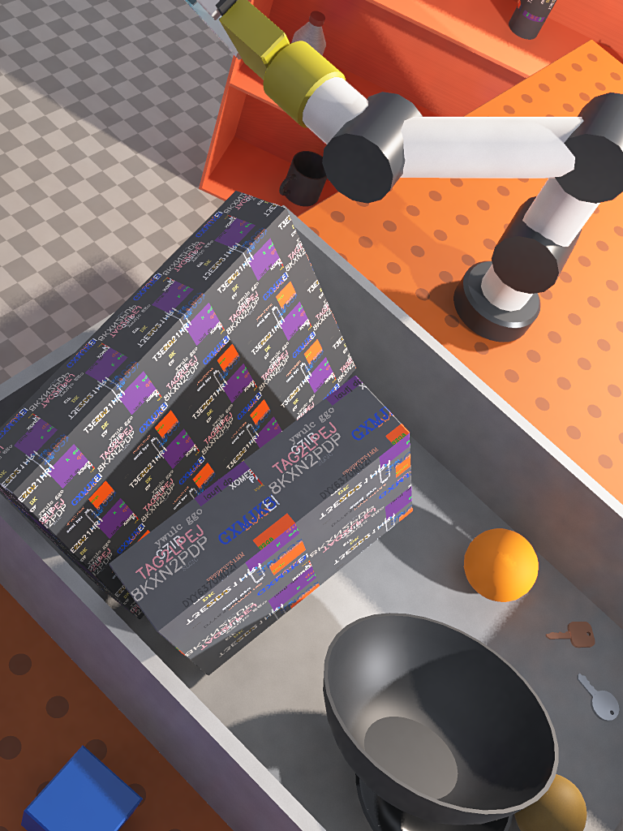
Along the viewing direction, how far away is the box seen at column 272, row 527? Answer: approx. 65.9 centimetres
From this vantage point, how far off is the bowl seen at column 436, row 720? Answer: approx. 79.2 centimetres
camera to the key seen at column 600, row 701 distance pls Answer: approx. 87.9 centimetres
